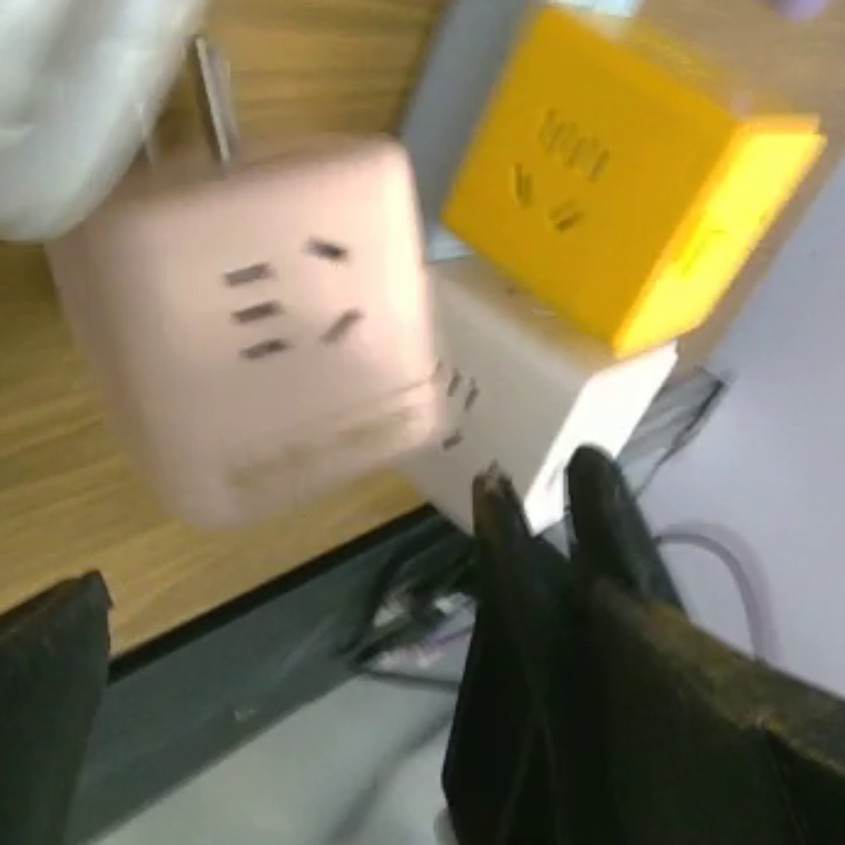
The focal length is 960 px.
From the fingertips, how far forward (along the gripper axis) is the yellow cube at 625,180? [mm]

106mm

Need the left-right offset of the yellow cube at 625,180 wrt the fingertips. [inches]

right 2.4in

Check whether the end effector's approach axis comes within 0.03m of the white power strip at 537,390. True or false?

false

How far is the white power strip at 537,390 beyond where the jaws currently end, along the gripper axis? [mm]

90mm

